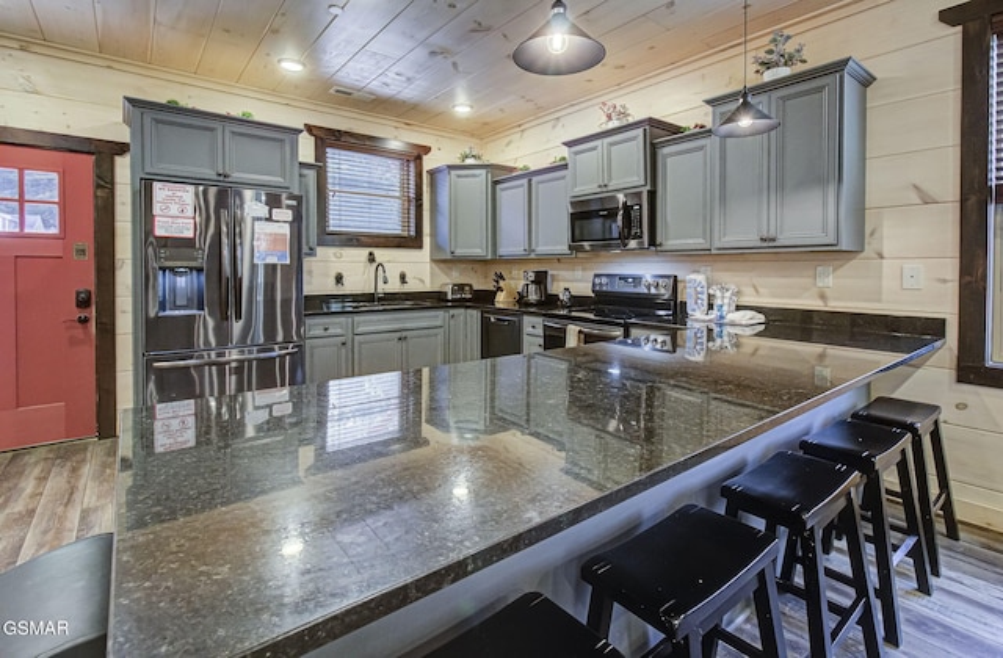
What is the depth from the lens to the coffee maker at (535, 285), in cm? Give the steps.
Opposite edges: (534, 270), (534, 305)
True size across the line of sight: about 32.3 cm
Apparent size = 305 - 270 = 35 px
Focal length: about 540 px
Distance = focal length * true size / apparent size = 540 * 32.3 / 35 = 498.3 cm
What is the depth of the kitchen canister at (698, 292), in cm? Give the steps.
Opposite edges: (697, 272), (697, 317)
True size across the line of sight: about 30.4 cm
Apparent size = 317 - 272 = 45 px
Distance = focal length * true size / apparent size = 540 * 30.4 / 45 = 364.8 cm
